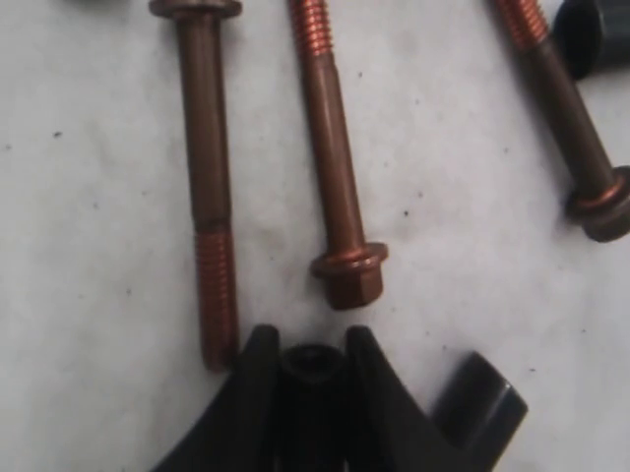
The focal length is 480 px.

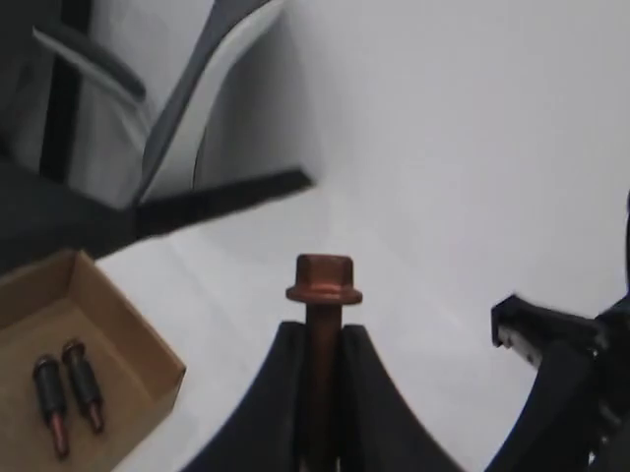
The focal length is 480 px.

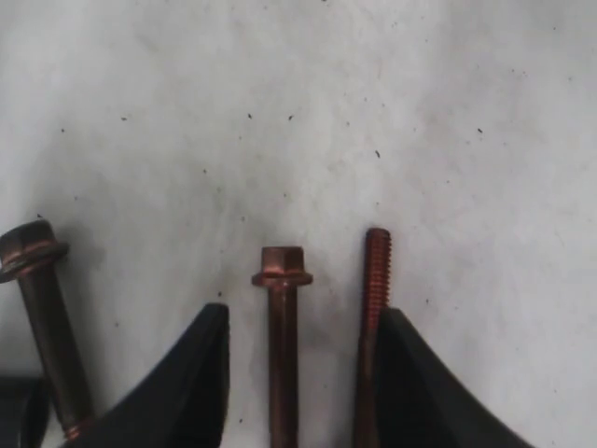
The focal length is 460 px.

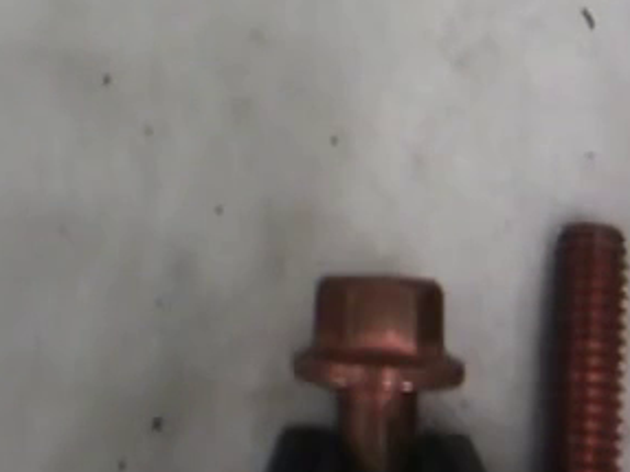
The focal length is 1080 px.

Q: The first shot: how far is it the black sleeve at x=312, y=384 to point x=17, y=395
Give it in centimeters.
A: roughly 7.4 centimetres
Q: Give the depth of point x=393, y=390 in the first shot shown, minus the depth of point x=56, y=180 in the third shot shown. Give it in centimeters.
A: -4.2 centimetres
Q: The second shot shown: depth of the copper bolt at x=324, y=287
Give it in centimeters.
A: roughly 10.9 centimetres
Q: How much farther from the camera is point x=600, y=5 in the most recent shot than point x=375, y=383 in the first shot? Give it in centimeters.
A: 3.4 centimetres
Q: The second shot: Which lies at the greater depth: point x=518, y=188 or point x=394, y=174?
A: point x=394, y=174
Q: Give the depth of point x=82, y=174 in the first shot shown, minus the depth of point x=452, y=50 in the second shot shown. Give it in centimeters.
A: -41.7 centimetres
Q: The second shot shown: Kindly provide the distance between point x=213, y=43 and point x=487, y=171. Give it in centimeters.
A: roughly 31.4 centimetres
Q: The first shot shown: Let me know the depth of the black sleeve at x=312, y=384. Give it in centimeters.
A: roughly 10.0 centimetres
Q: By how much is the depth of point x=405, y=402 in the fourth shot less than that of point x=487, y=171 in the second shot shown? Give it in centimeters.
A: 41.6 centimetres
